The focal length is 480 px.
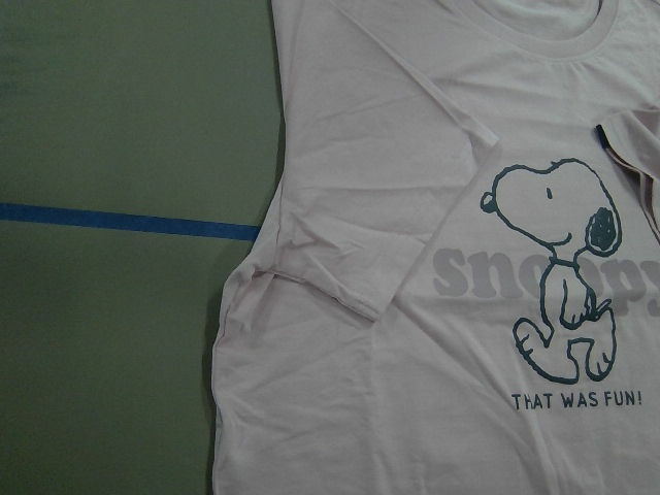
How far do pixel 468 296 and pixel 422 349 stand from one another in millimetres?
51

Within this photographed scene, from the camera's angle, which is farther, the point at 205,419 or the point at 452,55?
the point at 452,55

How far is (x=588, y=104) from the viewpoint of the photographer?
39.8 centimetres

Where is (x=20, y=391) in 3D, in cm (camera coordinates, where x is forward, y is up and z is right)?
(26.2, -7.7, -17.0)

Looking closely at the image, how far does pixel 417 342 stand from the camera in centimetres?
31.9

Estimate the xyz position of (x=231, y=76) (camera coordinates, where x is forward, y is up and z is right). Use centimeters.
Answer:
(33.0, 11.9, -6.8)

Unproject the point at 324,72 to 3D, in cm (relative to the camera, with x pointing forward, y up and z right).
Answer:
(34.7, 12.8, -0.4)

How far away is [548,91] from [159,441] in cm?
38.3

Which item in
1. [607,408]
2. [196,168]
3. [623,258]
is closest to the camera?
[196,168]

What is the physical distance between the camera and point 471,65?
1.242ft

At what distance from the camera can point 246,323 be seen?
0.967 ft

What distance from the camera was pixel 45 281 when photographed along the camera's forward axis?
0.277 m

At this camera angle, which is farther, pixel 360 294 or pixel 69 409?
pixel 360 294

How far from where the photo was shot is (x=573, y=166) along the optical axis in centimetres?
38.0

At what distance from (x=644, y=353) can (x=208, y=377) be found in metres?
0.316

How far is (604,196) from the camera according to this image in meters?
0.382

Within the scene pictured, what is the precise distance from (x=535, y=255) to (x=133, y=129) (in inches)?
11.56

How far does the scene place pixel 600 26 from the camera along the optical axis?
1.377ft

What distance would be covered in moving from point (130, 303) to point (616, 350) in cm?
34.0

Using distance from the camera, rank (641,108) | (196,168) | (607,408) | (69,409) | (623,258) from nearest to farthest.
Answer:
(69,409)
(196,168)
(607,408)
(623,258)
(641,108)

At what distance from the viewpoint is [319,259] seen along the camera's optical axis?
31.4 centimetres

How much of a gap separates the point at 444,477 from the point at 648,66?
0.391 metres
